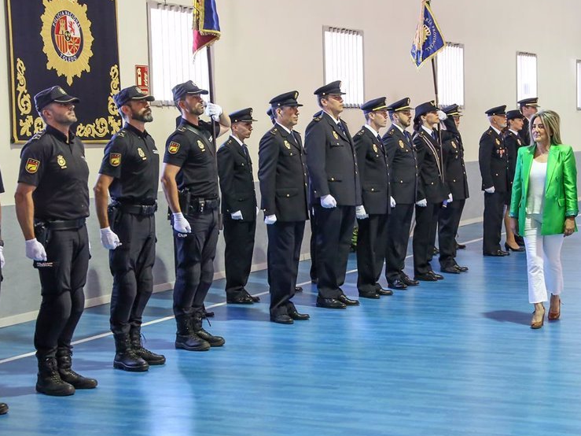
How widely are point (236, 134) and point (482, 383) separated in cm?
388

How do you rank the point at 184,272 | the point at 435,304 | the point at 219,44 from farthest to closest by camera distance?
the point at 219,44, the point at 435,304, the point at 184,272

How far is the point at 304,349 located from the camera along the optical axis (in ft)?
20.8

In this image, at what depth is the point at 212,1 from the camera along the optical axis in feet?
25.4

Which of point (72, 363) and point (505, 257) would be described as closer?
point (72, 363)

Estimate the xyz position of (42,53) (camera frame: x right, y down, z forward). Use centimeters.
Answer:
(-191, -127, 781)

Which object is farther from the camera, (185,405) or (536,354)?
(536,354)

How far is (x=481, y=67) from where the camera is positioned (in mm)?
14422

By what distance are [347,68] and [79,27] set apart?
13.6ft

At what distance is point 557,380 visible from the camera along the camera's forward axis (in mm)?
5290

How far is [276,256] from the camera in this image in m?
7.37

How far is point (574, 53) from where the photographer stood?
17569 millimetres

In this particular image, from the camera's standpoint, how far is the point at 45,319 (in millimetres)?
5323

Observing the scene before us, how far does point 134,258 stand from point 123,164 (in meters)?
0.54

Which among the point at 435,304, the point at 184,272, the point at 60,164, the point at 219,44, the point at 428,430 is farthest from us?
the point at 219,44

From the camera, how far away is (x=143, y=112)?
19.3 feet

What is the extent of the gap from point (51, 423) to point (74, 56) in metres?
3.96

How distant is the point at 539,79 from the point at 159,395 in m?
12.4

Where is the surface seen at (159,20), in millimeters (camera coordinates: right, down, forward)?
(-1168, -1759, 8932)

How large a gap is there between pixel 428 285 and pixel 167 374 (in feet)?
12.1

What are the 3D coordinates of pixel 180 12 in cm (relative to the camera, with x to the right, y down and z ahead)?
(-101, -188, 918)

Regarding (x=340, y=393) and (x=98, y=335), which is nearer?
(x=340, y=393)

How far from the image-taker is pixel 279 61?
33.9 feet
